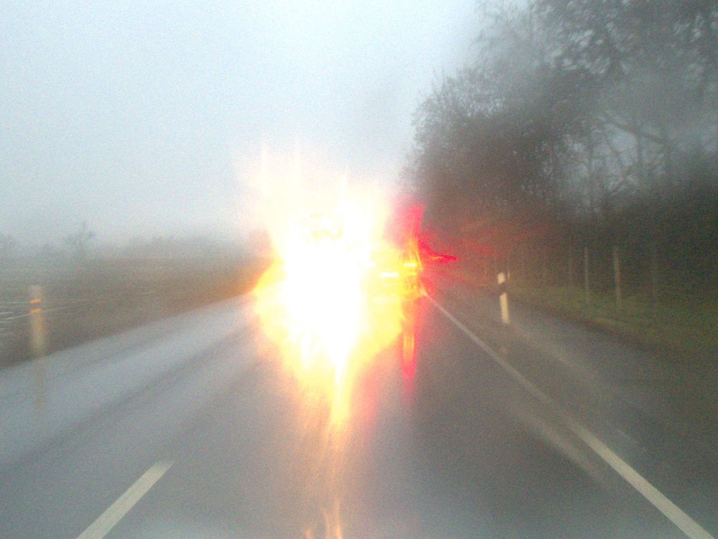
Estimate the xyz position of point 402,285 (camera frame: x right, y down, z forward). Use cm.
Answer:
(119, 42, 2275)

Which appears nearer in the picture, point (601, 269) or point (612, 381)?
point (612, 381)

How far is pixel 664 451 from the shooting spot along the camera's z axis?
6467 millimetres

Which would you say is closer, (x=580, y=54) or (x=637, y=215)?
(x=580, y=54)

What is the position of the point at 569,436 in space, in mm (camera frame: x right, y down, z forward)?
(1717, 1298, 6818)

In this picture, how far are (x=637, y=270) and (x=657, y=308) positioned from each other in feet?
13.4

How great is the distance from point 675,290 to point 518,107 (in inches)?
237

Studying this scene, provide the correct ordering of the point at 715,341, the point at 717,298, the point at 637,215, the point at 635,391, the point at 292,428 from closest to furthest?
the point at 292,428 → the point at 635,391 → the point at 715,341 → the point at 717,298 → the point at 637,215

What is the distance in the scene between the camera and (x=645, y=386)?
10.6m

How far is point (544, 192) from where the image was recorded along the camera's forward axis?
35.3m

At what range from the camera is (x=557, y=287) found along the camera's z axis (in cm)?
3167

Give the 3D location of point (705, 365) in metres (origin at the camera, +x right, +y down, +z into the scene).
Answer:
(5.44, 1.43, 13.02)

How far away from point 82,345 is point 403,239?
32.4 ft

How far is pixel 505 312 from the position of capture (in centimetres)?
1749

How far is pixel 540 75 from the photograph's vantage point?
21.5 meters

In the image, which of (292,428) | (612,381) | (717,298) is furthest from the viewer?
(717,298)

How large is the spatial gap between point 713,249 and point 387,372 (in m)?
8.81

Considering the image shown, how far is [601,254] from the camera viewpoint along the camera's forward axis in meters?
26.9

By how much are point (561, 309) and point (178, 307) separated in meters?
12.2

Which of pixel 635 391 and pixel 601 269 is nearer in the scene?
pixel 635 391

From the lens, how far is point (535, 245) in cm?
4221

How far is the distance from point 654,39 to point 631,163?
13.8m

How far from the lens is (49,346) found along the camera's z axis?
14.9 m
